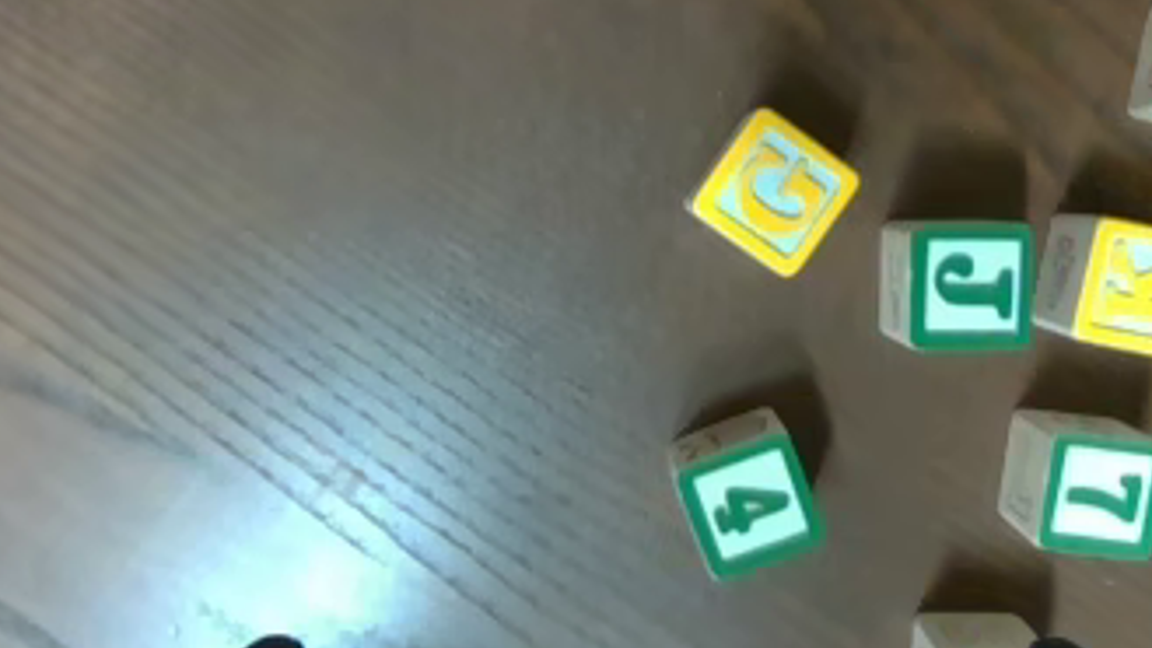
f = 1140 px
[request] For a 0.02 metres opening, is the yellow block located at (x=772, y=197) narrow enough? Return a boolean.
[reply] false
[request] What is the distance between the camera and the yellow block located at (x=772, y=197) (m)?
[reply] 0.268 metres
